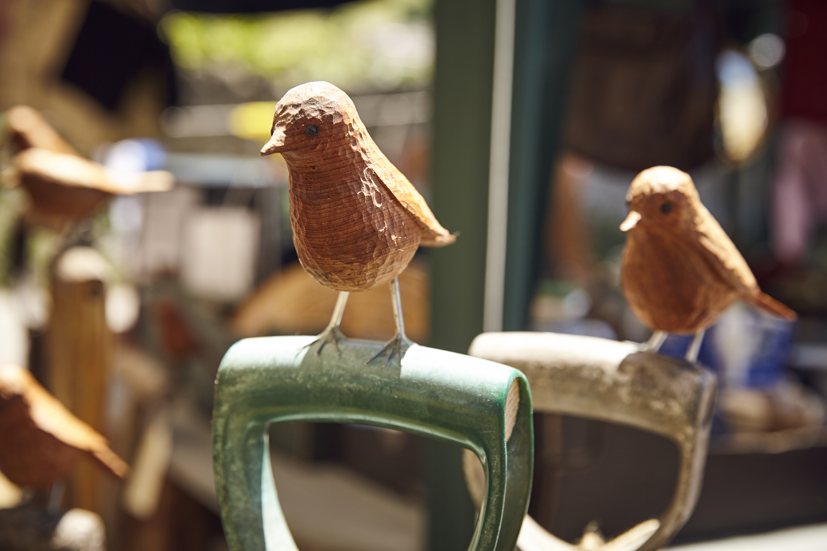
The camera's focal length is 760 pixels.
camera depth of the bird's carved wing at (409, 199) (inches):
11.6
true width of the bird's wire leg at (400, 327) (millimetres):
3
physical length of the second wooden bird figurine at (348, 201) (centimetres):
10.2
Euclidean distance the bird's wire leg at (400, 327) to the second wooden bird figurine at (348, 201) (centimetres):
6.1
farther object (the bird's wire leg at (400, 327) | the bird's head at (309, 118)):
bird's wire leg
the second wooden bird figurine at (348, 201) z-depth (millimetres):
277
